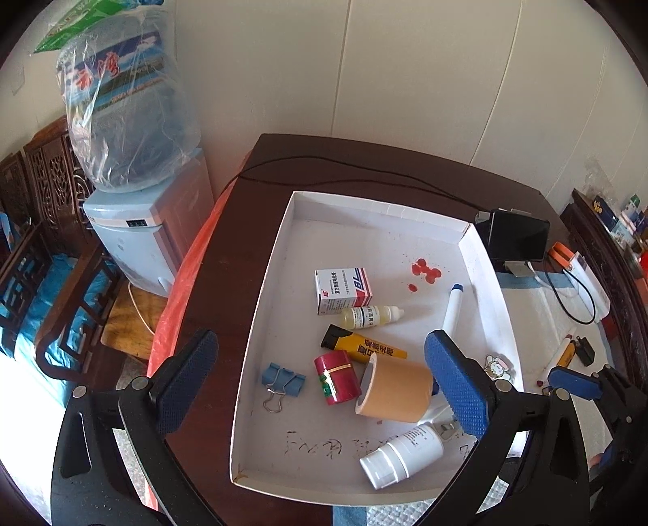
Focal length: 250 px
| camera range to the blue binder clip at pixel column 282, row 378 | 7 inches |
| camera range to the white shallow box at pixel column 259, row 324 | 8 inches |
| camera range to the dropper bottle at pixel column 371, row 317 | 9 inches |
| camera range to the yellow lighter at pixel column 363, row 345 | 8 inches |
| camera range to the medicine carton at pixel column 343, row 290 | 9 inches |
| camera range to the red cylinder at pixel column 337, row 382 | 7 inches |
